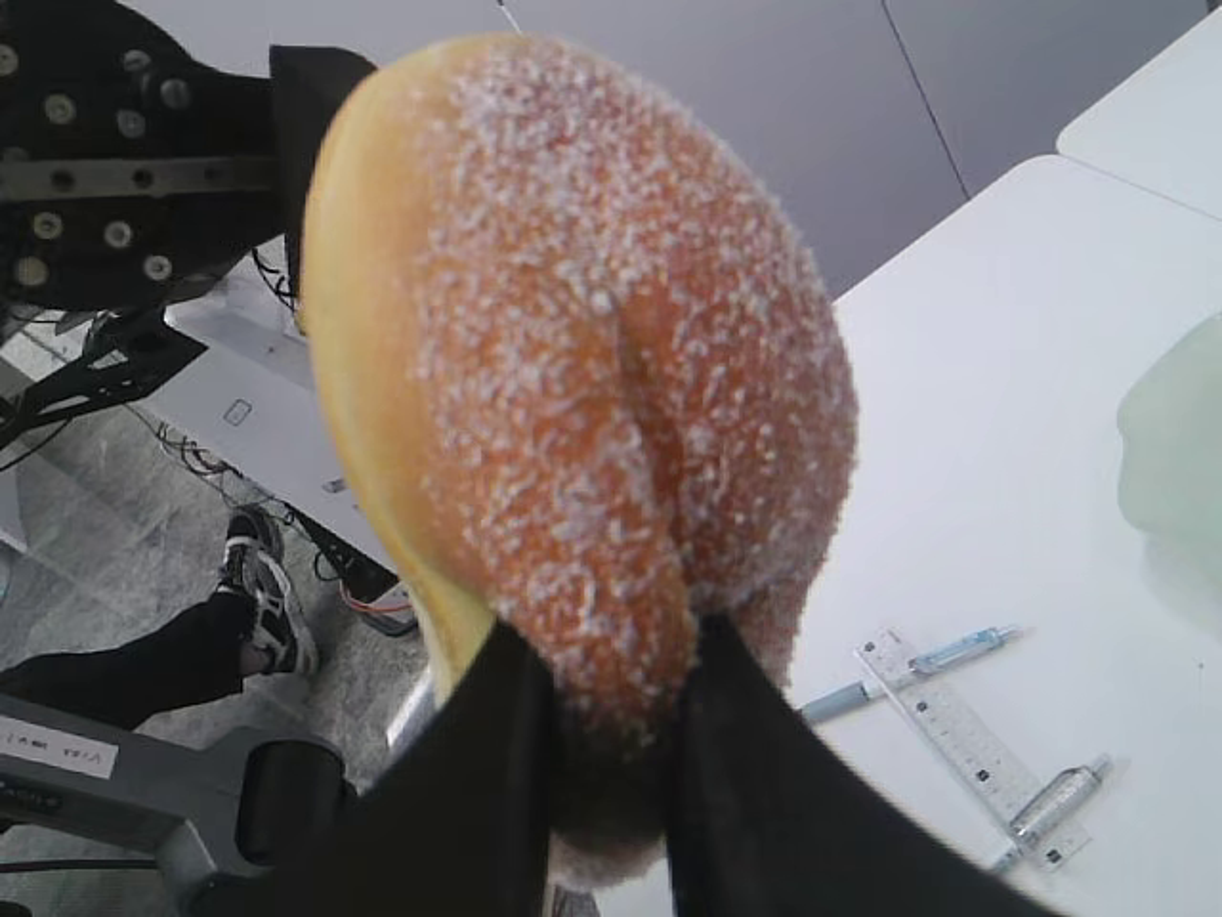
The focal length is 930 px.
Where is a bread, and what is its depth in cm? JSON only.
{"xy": [583, 367], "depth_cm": 9.5}
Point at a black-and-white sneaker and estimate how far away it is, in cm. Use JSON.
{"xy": [252, 572], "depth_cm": 222.9}
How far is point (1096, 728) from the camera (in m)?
0.488
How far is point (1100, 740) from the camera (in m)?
0.483
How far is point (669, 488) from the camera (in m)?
0.103
